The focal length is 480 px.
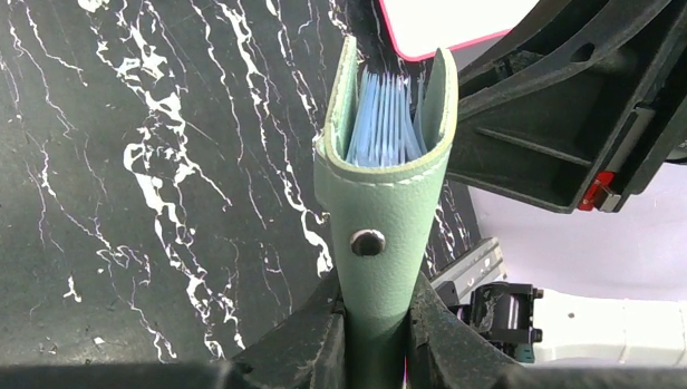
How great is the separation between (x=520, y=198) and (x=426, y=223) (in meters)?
0.12

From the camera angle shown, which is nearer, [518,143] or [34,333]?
[518,143]

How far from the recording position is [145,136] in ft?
1.17

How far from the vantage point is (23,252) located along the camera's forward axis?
285mm

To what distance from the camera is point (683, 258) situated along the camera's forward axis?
63.6cm

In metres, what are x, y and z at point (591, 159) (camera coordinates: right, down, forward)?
(0.099, -0.014, 0.184)

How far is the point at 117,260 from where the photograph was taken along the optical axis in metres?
0.32

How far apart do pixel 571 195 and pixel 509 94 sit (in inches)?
2.08

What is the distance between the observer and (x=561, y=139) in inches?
7.53

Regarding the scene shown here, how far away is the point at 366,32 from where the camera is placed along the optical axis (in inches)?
24.36

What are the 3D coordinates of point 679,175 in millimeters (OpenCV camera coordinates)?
(459, -27, 617)

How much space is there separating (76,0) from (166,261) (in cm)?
18.4

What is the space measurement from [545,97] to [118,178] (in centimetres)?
27.7

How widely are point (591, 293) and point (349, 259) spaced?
75.9 centimetres

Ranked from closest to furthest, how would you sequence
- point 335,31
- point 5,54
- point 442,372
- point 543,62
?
point 442,372
point 543,62
point 5,54
point 335,31

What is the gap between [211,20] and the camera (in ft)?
1.40

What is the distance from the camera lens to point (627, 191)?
0.613 feet

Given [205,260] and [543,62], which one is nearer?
[543,62]

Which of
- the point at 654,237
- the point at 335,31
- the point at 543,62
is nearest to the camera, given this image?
the point at 543,62

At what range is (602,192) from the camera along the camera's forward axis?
19.0cm

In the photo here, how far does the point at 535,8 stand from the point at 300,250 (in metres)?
0.31

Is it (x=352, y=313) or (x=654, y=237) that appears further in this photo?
(x=654, y=237)

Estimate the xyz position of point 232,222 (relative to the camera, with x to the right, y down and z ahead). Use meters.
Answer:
(-0.089, 0.023, 0.400)
